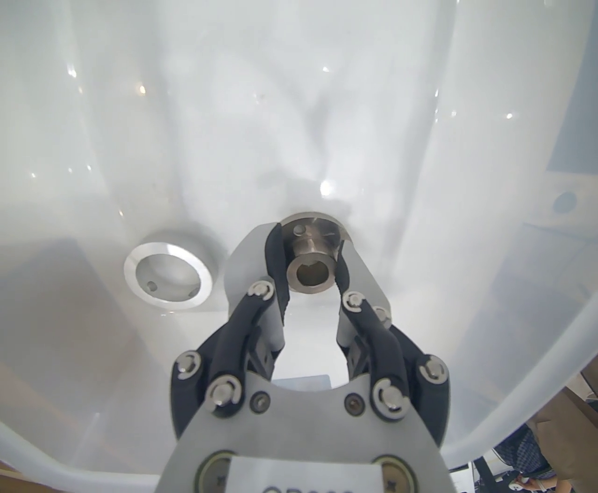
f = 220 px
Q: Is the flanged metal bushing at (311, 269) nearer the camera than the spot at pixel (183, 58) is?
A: Nope
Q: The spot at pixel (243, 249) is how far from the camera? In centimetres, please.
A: 11.2
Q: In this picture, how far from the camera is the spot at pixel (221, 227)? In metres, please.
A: 0.134
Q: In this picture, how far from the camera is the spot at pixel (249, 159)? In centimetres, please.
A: 11.7
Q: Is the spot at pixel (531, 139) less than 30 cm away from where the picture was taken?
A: Yep
